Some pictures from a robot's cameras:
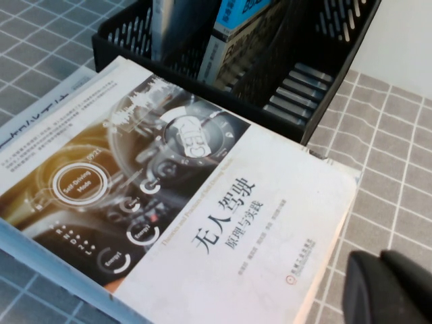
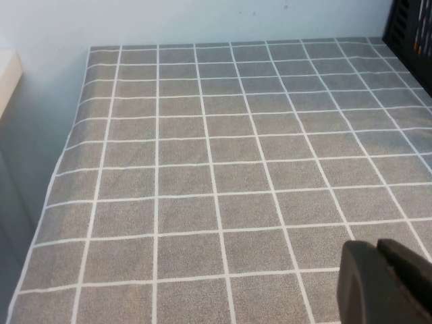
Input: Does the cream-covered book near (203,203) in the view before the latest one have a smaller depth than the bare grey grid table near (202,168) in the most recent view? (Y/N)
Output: Y
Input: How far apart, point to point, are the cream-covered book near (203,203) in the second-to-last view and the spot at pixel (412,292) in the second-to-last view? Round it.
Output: roughly 22 centimetres
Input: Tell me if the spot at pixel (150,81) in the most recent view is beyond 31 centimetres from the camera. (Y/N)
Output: Y
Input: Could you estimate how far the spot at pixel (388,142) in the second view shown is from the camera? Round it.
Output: roughly 41 centimetres
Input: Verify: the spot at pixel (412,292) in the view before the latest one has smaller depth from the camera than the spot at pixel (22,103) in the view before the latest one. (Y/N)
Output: Y
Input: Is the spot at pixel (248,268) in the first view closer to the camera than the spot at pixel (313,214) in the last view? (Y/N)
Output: Y
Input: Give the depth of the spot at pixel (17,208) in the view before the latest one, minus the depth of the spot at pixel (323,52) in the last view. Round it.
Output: -28 centimetres
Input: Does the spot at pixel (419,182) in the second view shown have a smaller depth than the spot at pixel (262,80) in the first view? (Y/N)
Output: Y
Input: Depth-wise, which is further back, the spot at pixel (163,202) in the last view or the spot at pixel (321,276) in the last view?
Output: the spot at pixel (163,202) in the last view
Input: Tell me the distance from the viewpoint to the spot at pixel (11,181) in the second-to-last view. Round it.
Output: roughly 29 centimetres
